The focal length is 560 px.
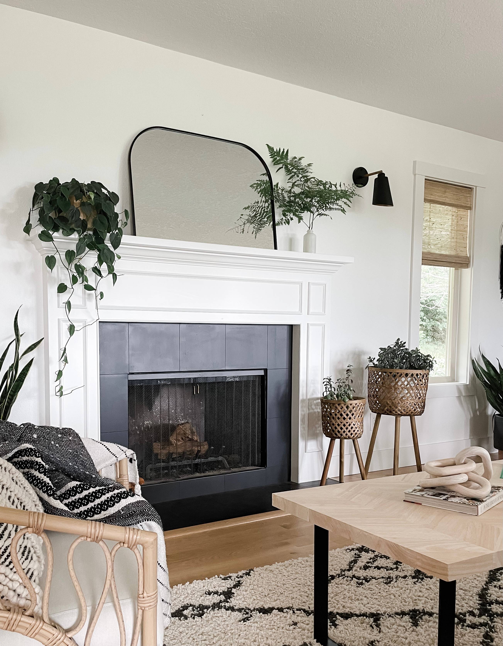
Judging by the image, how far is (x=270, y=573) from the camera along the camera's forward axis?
2.22 metres

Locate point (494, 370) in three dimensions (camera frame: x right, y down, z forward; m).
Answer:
(1.83, 0.36, 4.21)

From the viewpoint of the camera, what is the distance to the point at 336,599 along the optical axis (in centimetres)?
201

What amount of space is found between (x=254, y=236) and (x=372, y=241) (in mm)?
1003

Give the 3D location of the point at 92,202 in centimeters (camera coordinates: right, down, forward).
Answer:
(-71, -54, 250)

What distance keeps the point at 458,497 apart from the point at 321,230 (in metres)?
2.19

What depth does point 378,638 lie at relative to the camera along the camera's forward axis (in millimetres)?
1770

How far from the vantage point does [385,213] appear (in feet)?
12.7

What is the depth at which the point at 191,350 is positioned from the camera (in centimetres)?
302

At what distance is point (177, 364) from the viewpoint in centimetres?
298

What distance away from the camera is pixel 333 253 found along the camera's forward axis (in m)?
3.63

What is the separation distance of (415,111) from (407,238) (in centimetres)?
87

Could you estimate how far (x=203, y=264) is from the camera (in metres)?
2.98

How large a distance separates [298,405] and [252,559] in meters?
1.11

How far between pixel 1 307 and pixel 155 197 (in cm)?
95

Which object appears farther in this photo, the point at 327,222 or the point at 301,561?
the point at 327,222

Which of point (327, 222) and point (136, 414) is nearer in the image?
point (136, 414)

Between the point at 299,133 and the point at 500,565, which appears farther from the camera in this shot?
the point at 299,133

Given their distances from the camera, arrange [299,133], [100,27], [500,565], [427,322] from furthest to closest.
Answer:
[427,322]
[299,133]
[100,27]
[500,565]

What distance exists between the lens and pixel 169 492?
9.70 feet

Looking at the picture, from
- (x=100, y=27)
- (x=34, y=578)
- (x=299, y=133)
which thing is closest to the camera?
(x=34, y=578)

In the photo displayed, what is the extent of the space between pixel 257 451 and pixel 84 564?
2.08 meters

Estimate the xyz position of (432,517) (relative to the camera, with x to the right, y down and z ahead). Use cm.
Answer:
(52, 56, 162)
